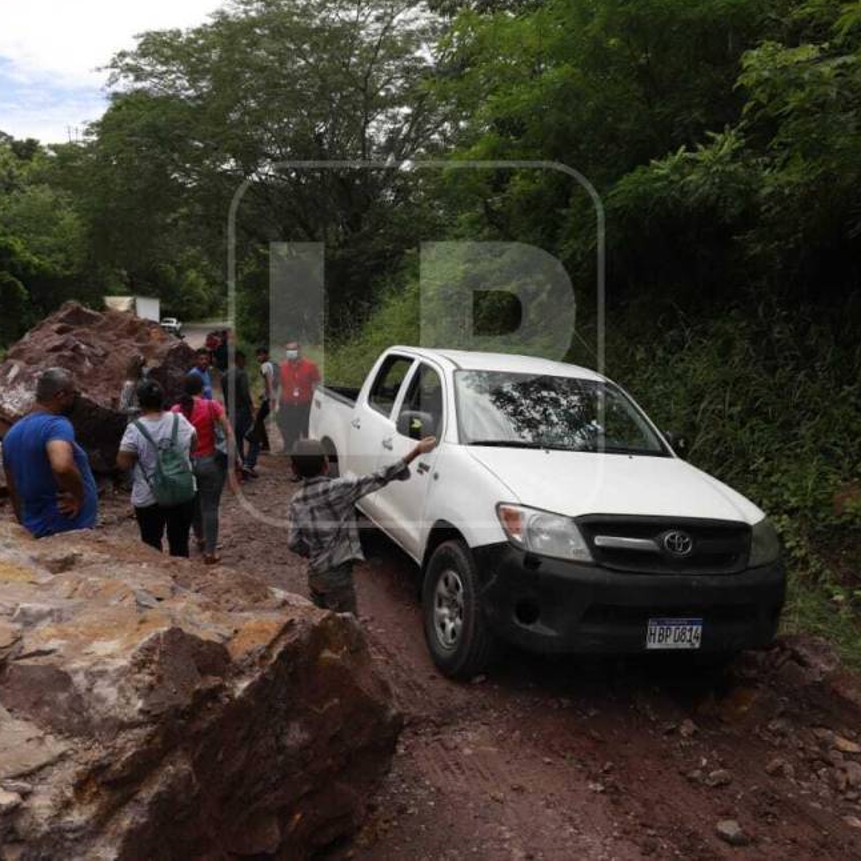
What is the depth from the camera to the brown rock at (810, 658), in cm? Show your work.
Edges: (786, 635), (830, 677)
Real size parallel to the image plane ≈ 35.9 cm
Apparent size = √((830 − 786)² + (677 − 635)²) = 61 px
Focal length ≈ 830 px
Distance = focal length × real size / apparent size = 830 × 35.9 / 61 = 488.5 cm
